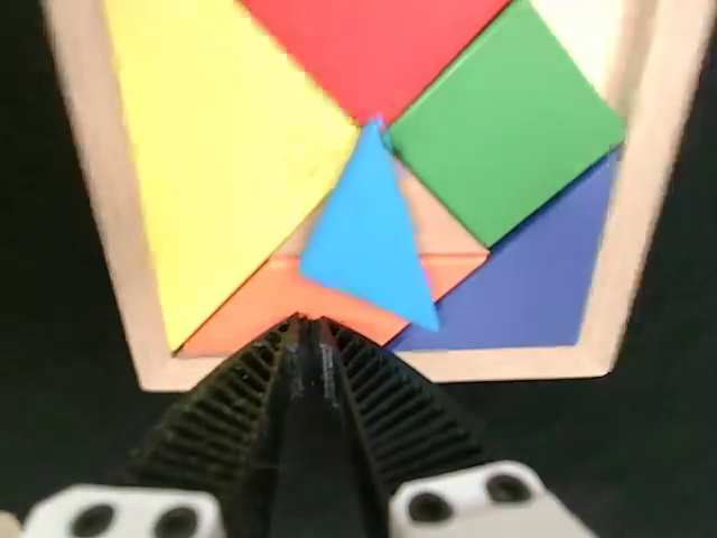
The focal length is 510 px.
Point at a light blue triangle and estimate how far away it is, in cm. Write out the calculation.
Location: (364, 235)
Edges: (300, 252), (413, 223)
Size in pixels = √((413 − 300)² + (252 − 223)²) = 117 px
Real size ≈ 2.6 cm
Distance = focal length × real size / size in pixels = 510 × 2.6 / 117 = 11.3 cm
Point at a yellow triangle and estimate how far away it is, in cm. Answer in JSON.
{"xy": [224, 145], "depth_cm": 10.4}
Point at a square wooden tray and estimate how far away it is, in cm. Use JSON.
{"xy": [100, 213], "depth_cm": 10.9}
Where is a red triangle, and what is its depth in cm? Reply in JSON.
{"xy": [369, 45], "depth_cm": 9.6}
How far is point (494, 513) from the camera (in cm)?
7.2
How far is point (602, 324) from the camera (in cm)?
12.8
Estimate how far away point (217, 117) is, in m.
0.101
